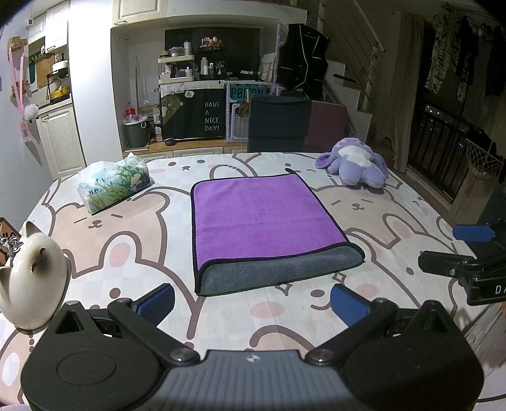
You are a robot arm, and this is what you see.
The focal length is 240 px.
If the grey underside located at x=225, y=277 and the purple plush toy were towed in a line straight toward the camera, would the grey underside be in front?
yes
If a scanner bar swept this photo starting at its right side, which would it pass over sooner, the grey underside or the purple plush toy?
the purple plush toy
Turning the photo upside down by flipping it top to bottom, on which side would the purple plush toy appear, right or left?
right
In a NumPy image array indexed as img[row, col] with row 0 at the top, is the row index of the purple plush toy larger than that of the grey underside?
no
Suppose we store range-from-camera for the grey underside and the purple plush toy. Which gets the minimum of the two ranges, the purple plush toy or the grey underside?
the grey underside
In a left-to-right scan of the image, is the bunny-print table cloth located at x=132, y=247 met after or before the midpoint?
before
